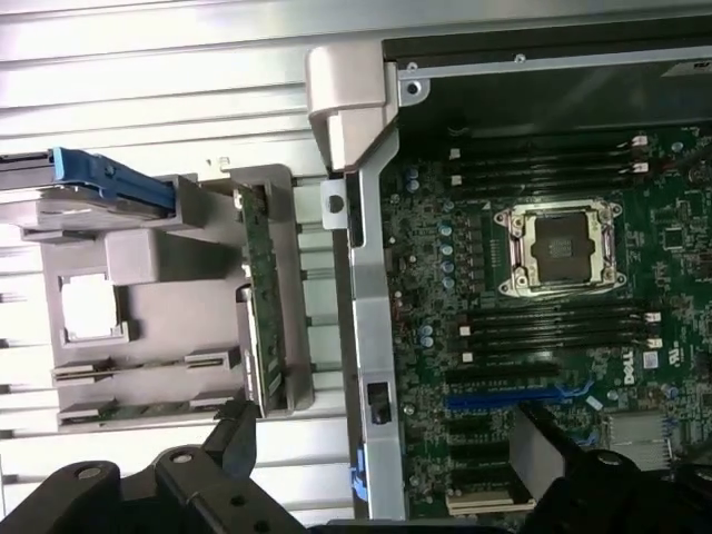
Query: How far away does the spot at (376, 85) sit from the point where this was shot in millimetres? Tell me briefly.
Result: That's 203 millimeters.
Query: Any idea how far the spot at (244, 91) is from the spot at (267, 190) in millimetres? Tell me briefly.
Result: ~90 millimeters
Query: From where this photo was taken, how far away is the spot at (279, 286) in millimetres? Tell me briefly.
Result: Maybe 367 millimeters.
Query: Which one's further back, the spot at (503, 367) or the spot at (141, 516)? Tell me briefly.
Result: The spot at (503, 367) is deeper.
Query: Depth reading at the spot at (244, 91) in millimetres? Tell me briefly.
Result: Somewhere near 374 millimeters.
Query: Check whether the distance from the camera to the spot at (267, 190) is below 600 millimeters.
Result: Yep
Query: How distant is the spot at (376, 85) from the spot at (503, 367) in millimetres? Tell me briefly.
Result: Straight line: 250 millimeters.
